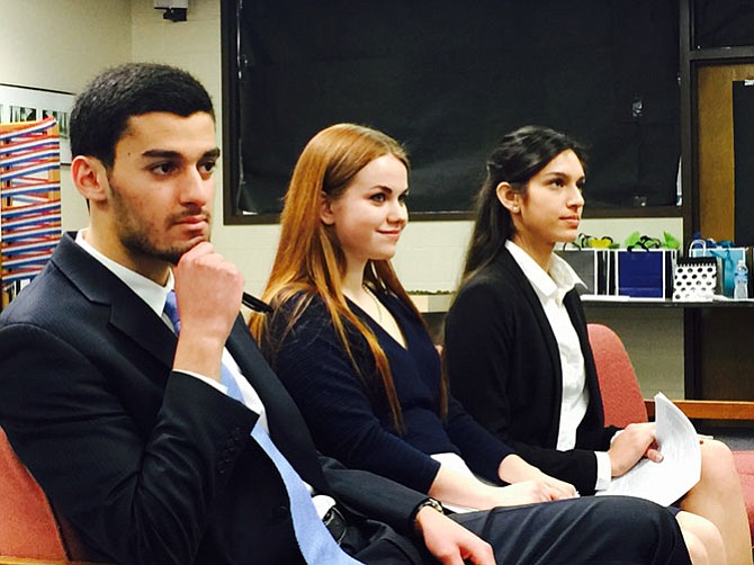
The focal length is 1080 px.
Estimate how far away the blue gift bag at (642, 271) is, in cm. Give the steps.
Edges: (616, 274), (673, 274)
True size ≈ 27.0 cm
Size in pixels = 673 − 616 = 57 px
Depth = focal length × true size ÷ size in pixels = 1080 × 27.0 ÷ 57 = 511.6 cm
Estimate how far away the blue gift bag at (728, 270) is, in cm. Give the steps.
Edges: (688, 254), (748, 254)
True size ≈ 28.2 cm
Size in pixels = 748 − 688 = 60 px
Depth = focal length × true size ÷ size in pixels = 1080 × 28.2 ÷ 60 = 507.6 cm
